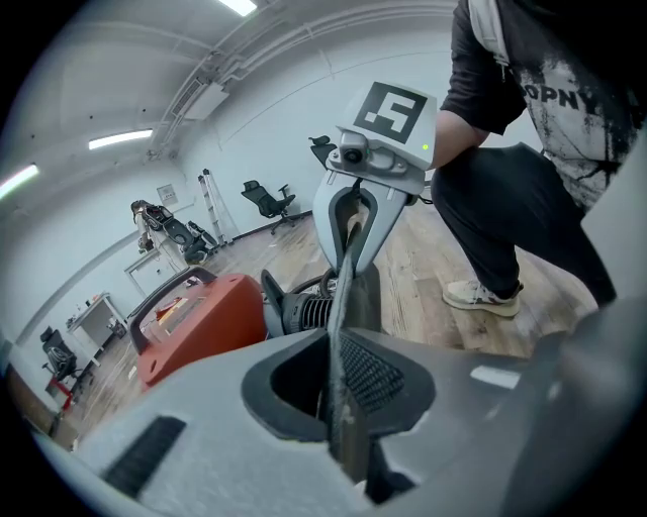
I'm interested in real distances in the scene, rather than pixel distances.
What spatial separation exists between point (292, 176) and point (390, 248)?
2.37 metres

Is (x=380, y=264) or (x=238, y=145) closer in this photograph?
(x=380, y=264)

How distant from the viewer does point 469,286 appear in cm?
40.5

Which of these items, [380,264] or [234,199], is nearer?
[380,264]

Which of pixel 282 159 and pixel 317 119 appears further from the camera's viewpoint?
pixel 282 159

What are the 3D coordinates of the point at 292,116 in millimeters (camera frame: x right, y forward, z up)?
(-594, 1959, 2294)

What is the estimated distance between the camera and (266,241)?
87.62 inches

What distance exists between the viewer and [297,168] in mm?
2435

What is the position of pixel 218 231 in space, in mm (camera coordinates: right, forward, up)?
(-2807, 3381, 603)

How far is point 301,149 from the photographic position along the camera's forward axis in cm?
224.7

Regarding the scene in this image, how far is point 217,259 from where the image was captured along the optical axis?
8.390ft

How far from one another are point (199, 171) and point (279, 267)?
393.5cm

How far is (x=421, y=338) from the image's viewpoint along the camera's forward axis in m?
0.40

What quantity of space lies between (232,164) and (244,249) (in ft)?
6.55

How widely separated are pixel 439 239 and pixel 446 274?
1.094 feet

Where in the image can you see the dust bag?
(338,344)

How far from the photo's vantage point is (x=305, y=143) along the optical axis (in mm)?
2180

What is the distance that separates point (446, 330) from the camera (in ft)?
1.24
